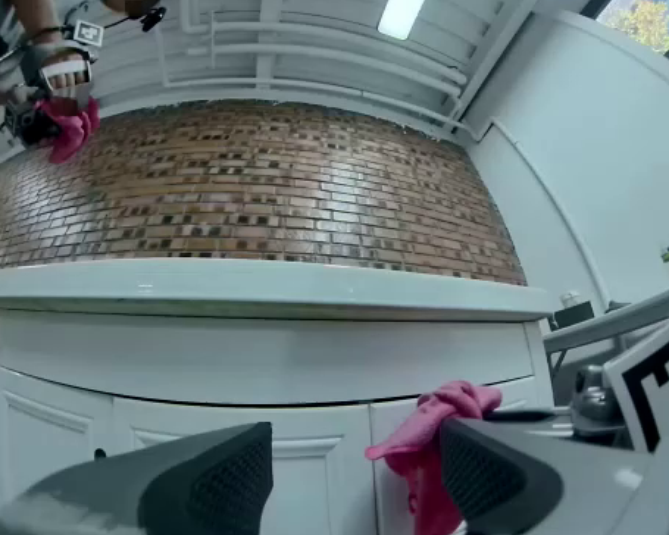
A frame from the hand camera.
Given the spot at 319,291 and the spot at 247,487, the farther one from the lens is the spot at 319,291.
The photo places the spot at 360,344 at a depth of 0.234 meters.
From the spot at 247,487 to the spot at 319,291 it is 0.171 meters.
